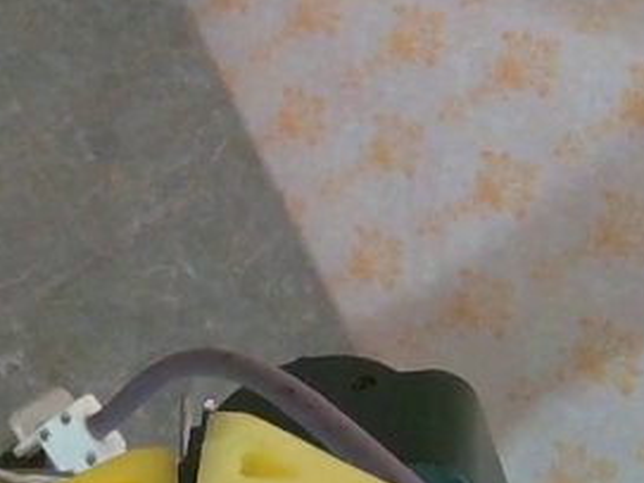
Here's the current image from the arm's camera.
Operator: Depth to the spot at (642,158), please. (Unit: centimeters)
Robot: Measured from the camera, the spot at (642,158) is 70.8 cm away.
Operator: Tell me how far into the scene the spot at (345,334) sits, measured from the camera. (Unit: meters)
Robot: From the lens, the spot at (345,334) is about 0.767 m away.
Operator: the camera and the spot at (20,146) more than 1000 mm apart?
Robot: No
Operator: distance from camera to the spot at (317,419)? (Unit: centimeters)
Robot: The camera is separated from the spot at (317,419) by 23.6 cm.
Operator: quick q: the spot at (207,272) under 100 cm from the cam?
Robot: Yes
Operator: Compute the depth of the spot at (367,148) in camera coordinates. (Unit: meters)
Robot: The spot at (367,148) is at a depth of 0.805 m.
